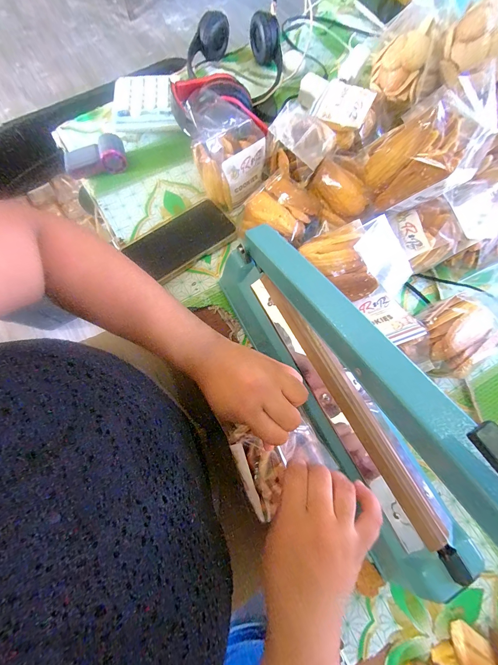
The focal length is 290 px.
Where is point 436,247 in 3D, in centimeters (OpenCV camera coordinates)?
(23.0, -10.5, 35.8)

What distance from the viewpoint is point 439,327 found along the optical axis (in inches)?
13.39

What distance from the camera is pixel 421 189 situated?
0.310 meters

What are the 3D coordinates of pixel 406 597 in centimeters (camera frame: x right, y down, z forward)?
(17.2, 28.9, 32.4)

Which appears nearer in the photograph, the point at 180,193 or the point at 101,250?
the point at 101,250

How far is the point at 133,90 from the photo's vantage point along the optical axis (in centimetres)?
50.7

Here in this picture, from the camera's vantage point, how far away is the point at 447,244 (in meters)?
0.356

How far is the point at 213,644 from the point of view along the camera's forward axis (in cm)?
21.4

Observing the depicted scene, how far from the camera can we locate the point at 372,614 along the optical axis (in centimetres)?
31.5

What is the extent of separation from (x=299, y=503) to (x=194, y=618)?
115mm

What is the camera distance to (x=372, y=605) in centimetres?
31.7

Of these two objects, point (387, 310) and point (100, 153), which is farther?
point (100, 153)

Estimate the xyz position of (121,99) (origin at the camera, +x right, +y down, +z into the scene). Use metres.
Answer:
(-0.222, -0.405, 0.498)

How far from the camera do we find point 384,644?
308mm

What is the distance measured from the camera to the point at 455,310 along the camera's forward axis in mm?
340

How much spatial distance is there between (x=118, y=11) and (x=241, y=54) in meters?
1.691

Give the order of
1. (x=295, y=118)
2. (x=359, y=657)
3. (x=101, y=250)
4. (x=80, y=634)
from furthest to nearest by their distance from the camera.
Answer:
(x=295, y=118)
(x=359, y=657)
(x=101, y=250)
(x=80, y=634)

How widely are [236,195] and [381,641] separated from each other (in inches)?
21.80

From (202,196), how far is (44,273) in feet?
0.969

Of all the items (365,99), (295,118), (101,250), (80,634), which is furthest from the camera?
(365,99)

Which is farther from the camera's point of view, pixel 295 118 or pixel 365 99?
pixel 365 99

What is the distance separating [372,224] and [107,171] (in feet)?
1.374

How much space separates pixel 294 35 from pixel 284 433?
75.0 cm
